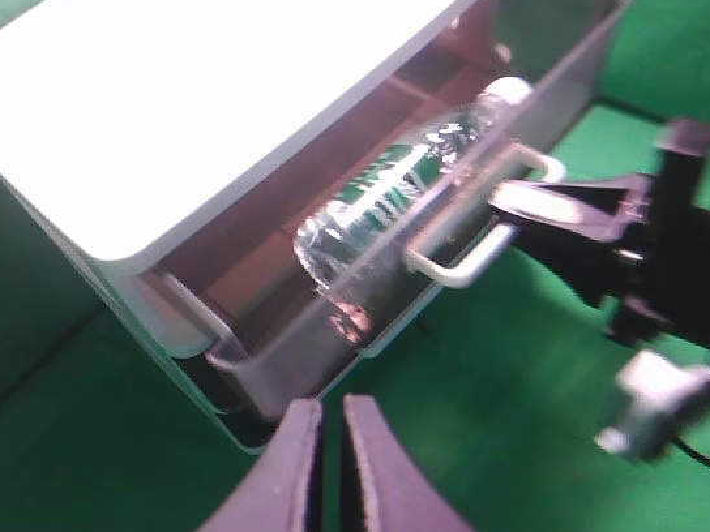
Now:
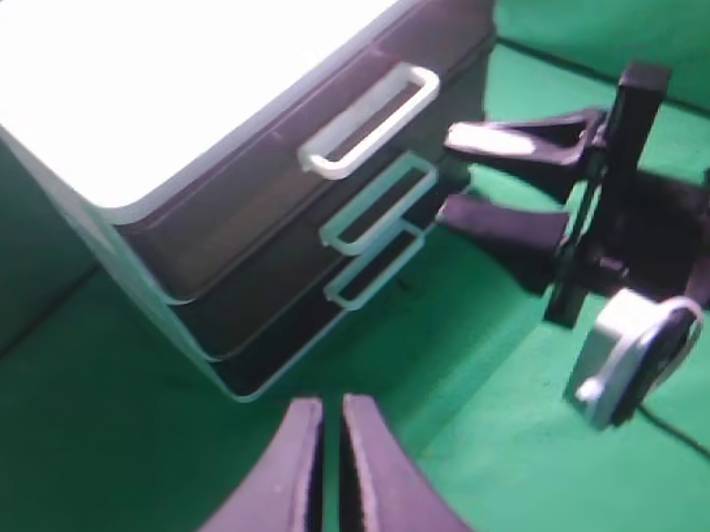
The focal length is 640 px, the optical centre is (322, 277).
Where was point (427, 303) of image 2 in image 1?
[450, 345]
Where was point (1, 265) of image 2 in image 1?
[0, 309]
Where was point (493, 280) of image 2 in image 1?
[521, 321]
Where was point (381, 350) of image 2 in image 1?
[402, 396]
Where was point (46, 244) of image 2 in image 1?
[47, 286]
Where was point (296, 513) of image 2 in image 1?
on the gripper
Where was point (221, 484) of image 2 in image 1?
out of view
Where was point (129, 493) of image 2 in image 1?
out of view
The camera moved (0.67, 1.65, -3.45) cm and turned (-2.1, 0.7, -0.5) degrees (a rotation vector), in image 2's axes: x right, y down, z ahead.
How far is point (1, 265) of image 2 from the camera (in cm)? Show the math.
Same point in image 1: (0, 309)
Lens distortion: small
Without the rotation = (0, 309) rotated by (2.1, -0.7, 0.5) degrees = (-10, 283)
Disparity in y = 283 - 265 = 18 px
Pixels from centre = 283 - 277 = 6 px
Depth = (focal length * move down - pixels from centre * move ahead) / disparity = (640 * 1.65 - 6 * (-3.45)) / 18 = (1056 - (-20.7)) / 18 = 1076.7 / 18 = 59.8 cm
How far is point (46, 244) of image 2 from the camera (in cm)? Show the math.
Same point in image 1: (47, 286)
Lens distortion: small
Without the rotation = (47, 286) rotated by (2.1, -0.7, 0.5) degrees = (38, 260)
Disparity in y = 260 - 244 = 16 px
Pixels from centre = 260 - 277 = -17 px
Depth = (focal length * move down - pixels from centre * move ahead) / disparity = (640 * 1.65 - (-17) * (-3.45)) / 16 = (1056 - 58.65) / 16 = 997.35 / 16 = 62.3 cm
